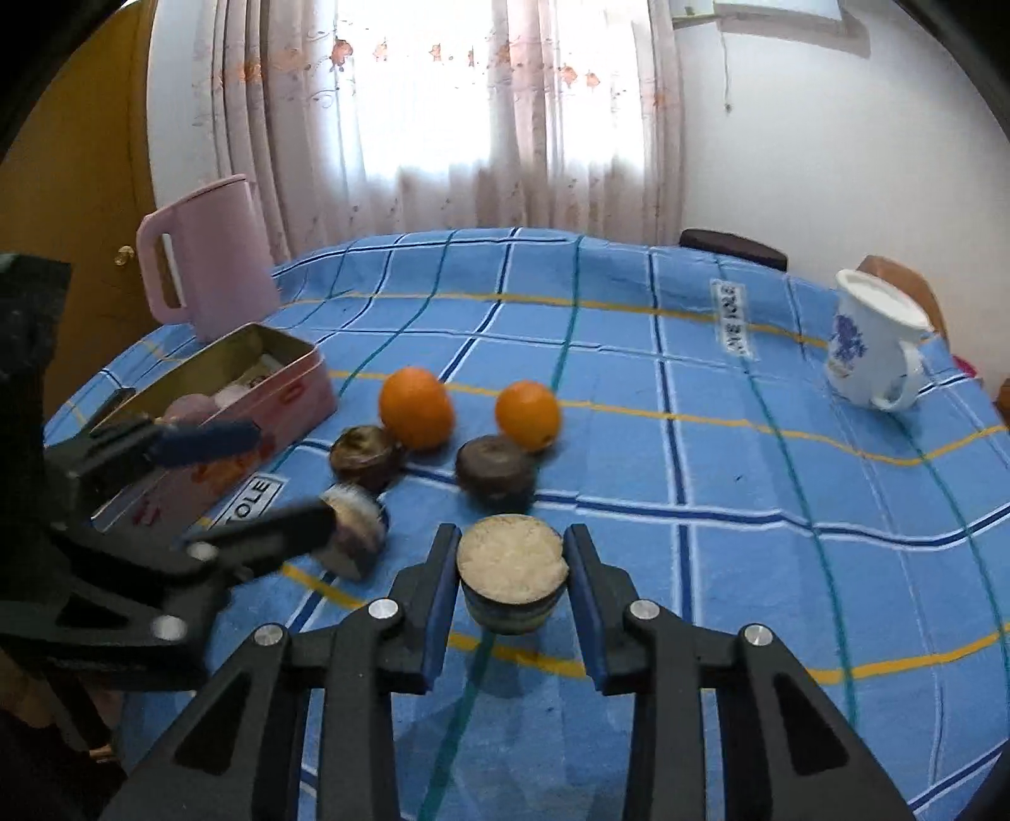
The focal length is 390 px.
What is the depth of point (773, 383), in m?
0.258
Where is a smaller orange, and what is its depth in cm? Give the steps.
Location: (528, 412)
Opposite edges: (501, 392), (557, 434)
Apparent size = √((557 − 501)² + (434 − 392)²) = 70 px
Actual size ≈ 3.8 cm
Distance = focal length × actual size / apparent size = 390 × 3.8 / 70 = 21.2 cm
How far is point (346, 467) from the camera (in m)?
0.185
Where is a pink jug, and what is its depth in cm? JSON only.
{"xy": [215, 226], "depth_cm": 33.0}
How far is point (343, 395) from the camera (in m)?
0.266
